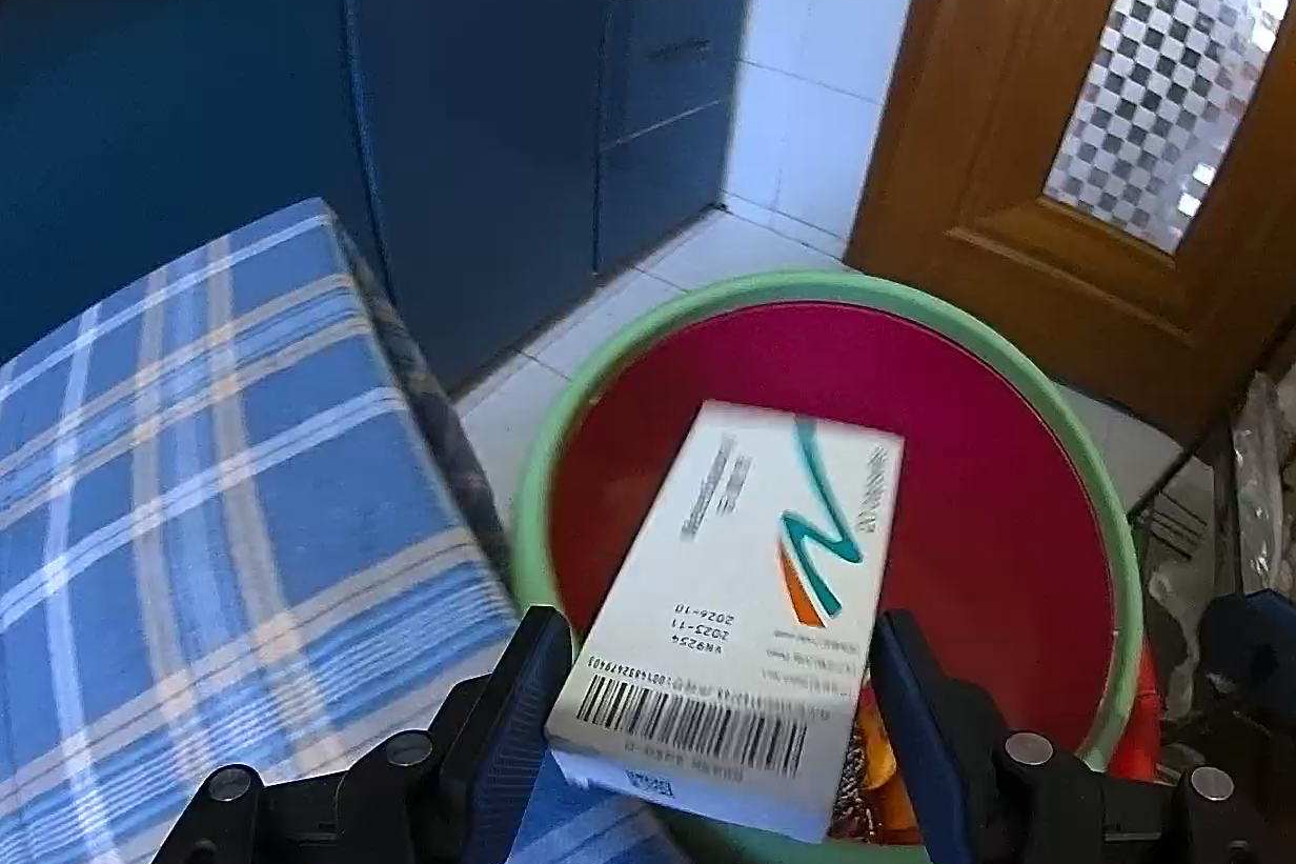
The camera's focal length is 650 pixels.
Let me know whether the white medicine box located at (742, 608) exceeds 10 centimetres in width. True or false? False
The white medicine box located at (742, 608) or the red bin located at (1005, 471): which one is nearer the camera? The white medicine box
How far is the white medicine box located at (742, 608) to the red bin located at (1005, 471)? About 0.234 metres
